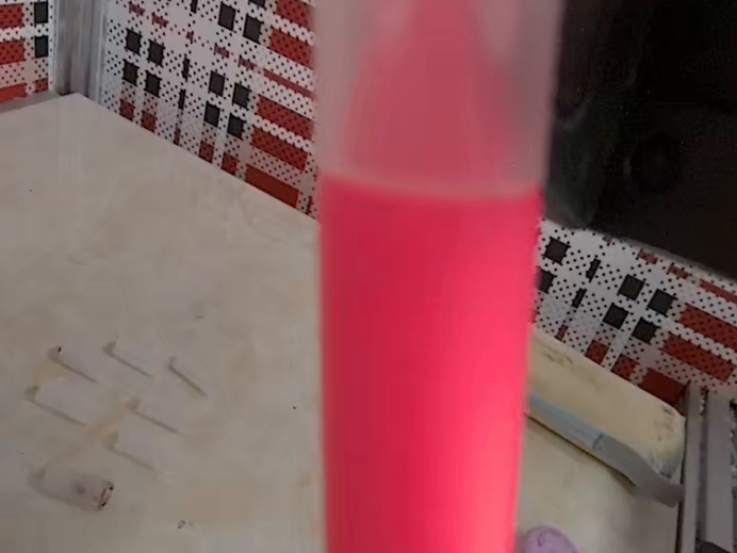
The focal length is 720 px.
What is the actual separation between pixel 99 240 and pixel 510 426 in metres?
0.602

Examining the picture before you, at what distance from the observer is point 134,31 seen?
80.6 centimetres

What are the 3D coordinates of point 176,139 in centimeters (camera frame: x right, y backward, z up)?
(-21.7, -84.1, 14.6)

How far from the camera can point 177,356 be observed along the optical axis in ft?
1.704

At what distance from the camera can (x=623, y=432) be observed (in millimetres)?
538

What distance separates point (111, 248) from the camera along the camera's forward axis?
598 millimetres

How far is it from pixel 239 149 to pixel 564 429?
46.3 centimetres

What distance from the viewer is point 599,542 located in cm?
48.8

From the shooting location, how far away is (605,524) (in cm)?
50.4

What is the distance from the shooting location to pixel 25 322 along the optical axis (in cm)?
50.6

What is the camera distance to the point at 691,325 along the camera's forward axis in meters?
0.672

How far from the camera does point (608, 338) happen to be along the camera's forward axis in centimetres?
71.1

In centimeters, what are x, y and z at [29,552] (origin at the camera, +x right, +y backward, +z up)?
(-17.3, -37.4, -13.3)

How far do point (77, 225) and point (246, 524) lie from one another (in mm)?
308

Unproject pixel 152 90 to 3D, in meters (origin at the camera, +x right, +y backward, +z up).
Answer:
(-0.239, -0.827, 0.195)
